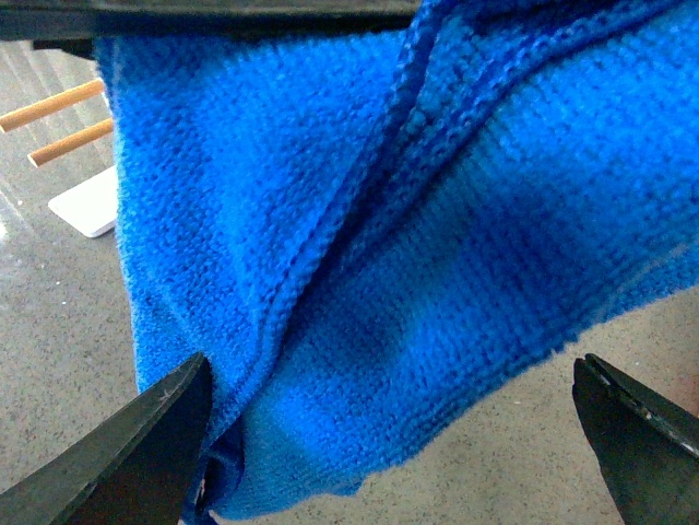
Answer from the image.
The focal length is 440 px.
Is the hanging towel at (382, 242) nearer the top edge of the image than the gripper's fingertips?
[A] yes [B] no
A
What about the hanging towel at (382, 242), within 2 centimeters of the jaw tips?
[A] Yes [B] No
B
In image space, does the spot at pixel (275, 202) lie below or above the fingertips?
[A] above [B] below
A
